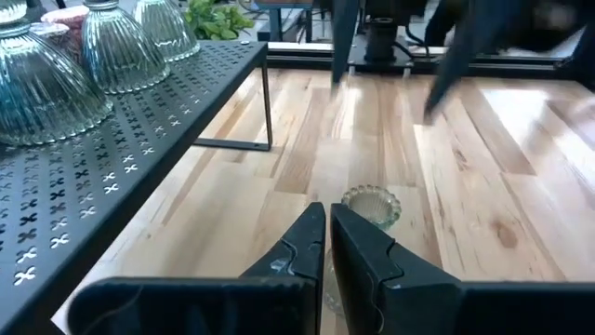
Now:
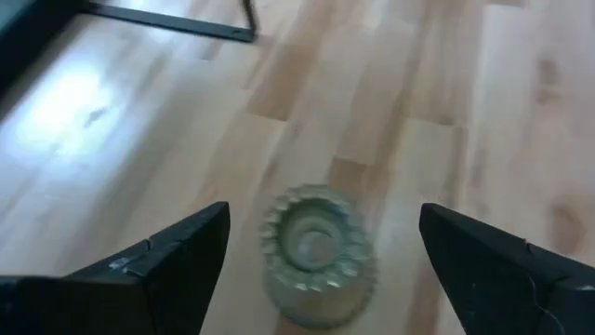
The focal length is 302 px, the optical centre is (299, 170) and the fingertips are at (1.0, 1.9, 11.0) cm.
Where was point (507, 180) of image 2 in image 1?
[460, 213]
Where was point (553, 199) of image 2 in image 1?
[491, 220]
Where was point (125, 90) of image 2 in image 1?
[176, 185]
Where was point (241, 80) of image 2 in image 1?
[266, 173]
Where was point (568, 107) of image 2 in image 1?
[479, 172]
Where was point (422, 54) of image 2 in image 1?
[384, 151]
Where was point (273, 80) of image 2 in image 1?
[290, 171]
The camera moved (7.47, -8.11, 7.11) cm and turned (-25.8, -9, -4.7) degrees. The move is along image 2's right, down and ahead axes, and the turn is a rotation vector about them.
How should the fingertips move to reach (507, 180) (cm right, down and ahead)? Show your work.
In image 1: (460, 213)
Lens distortion: small
Without the rotation = (460, 213) rotated by (25.8, 9, 4.7) degrees = (535, 88)
Shift in y = 88 − 180 = -92 px
Pixels from centre = 88 − 170 = -82 px
Depth = (focal length × move down − pixels from centre × move ahead) / shift = (302 × (-8.11) − (-82) × 7.11) / (-92) = (-2449.22 − (-583.02)) / (-92) = -1866.2 / (-92) = 20.3 cm
Right of the camera = (x − centre x) × depth / focal length = (507 − 299) × 20.3 / 302 = 14.0 cm
Down from the camera = (y − centre y) × depth / focal length = (180 − 170) × 20.3 / 302 = 0.7 cm
From the fingertips = (right, down, depth) − fingertips = (14.0, 0.7, 20.3) − (1.0, 1.9, 11.0) = (13.0, -1.2, 9.3) cm
Between the fingers? no
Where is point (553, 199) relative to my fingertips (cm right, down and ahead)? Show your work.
In image 1: (491, 220)
Lens distortion: small
Without the rotation = (491, 220) rotated by (25.8, 9, 4.7) degrees = (570, 99)
Shift in y = 99 − 199 = -100 px
Pixels from centre = 99 − 170 = -71 px
Depth = (focal length × move down − pixels from centre × move ahead) / shift = (302 × (-8.11) − (-71) × 7.11) / (-100) = (-2449.22 − (-504.81)) / (-100) = -1944.41 / (-100) = 19.4 cm
Right of the camera ≈ 16.5 cm
Down from the camera ≈ 1.9 cm
From the fingertips = (right, down, depth) − fingertips = (16.5, 1.9, 19.4) − (1.0, 1.9, 11.0) = (15.5, 0.0, 8.4) cm
Between the fingers? no
